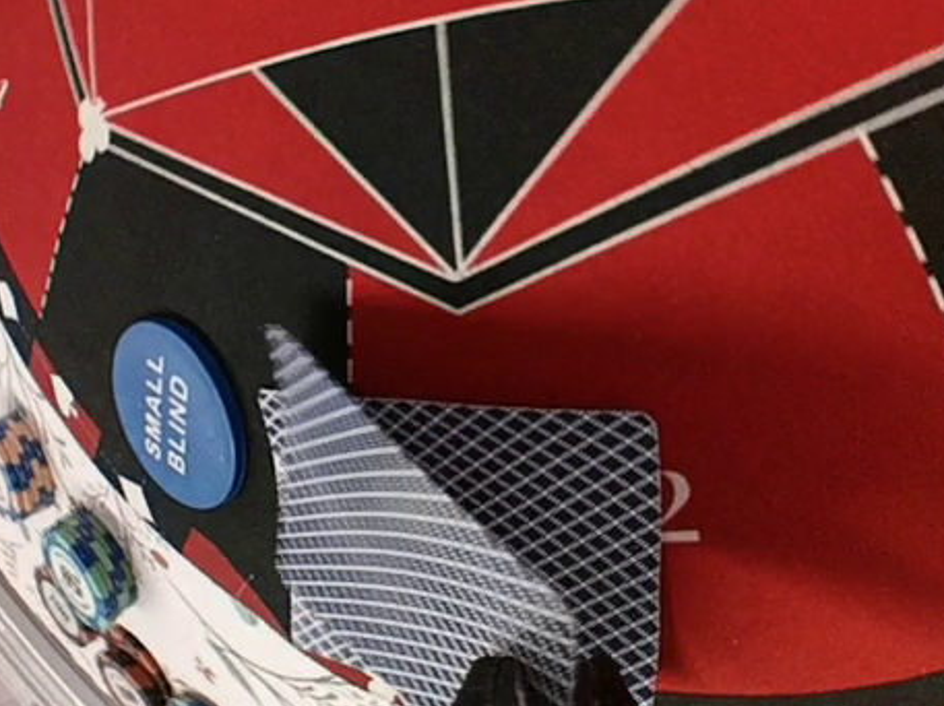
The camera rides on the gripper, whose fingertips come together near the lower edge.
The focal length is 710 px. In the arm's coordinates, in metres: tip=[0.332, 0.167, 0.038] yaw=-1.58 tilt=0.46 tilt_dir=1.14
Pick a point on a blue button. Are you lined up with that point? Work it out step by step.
Blue button: at (178, 407)
Where the gripper would land: (582, 618)
Error right in the image ≈ -0.102 m
Error up in the image ≈ 0.020 m
Image right, in the arm's axes = (cos(yaw), sin(yaw)) = (cos(-1.58), sin(-1.58)) = (-0.009, -1.000)
Image up, in the arm's axes = (-sin(yaw), cos(yaw)) = (1.000, -0.009)
Move = error right · image right + error up · image up = -0.102 · (-0.009, -1.000) + 0.020 · (1.000, -0.009) = (0.021, 0.102) m
Target = tip + move = (0.332, 0.167) + (0.021, 0.102) = (0.353, 0.269) m
Distance to move = √(0.021² + 0.102²) = 0.104 m
Lined up (within 0.02 m)? 0.104 ≥ 0.02, so no
